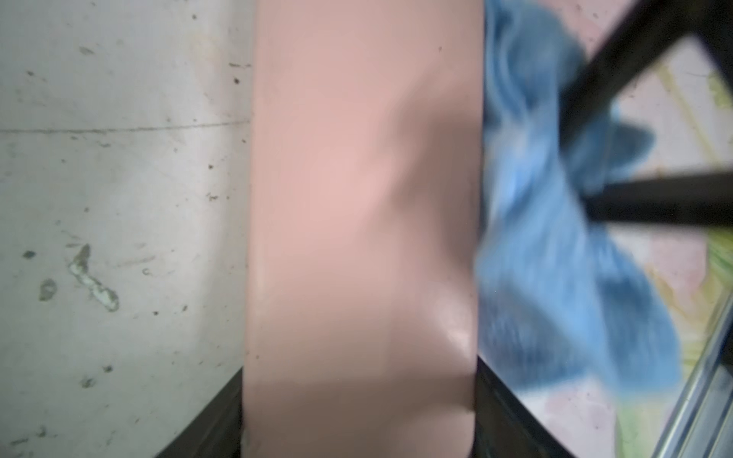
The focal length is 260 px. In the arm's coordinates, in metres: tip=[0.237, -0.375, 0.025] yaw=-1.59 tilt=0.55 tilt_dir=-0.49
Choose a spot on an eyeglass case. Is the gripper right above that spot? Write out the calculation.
Eyeglass case: pixel (357, 197)
Going straight down, the gripper lands at: (353, 353)
Offset right in the image: about -0.007 m
Offset up in the image: about 0.057 m
Image right, in the arm's axes = (cos(yaw), sin(yaw)) = (cos(-1.59), sin(-1.59)) = (-0.019, -1.000)
Image up, in the arm's axes = (-sin(yaw), cos(yaw)) = (1.000, -0.019)
Move = offset right * image right + offset up * image up = -0.007 * (-0.019, -1.000) + 0.057 * (1.000, -0.019) = (0.057, 0.006) m
Target = tip + move = (0.237, -0.375) + (0.057, 0.006) = (0.294, -0.369) m
Distance to move = sqrt(0.057^2 + 0.006^2) = 0.057 m
Lined up (within 0.02 m)? 0.057 >= 0.02, so no
